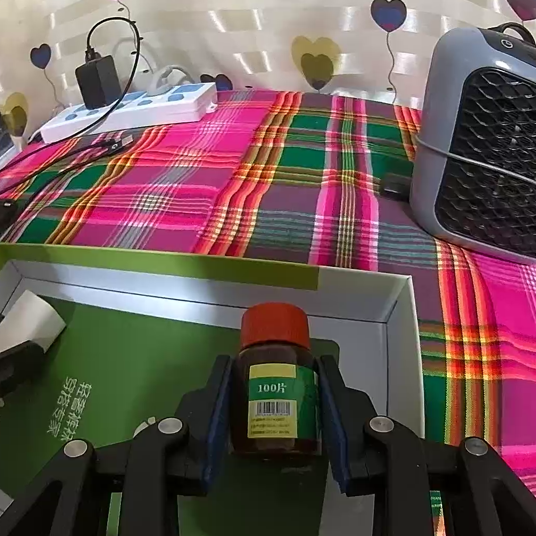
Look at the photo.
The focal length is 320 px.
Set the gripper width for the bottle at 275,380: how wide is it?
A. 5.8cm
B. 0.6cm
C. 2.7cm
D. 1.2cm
C. 2.7cm

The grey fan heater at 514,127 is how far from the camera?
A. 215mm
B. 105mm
B. 105mm

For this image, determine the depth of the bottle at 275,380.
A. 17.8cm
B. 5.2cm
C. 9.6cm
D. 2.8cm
C. 9.6cm

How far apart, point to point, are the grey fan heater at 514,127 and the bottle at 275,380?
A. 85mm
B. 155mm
B. 155mm

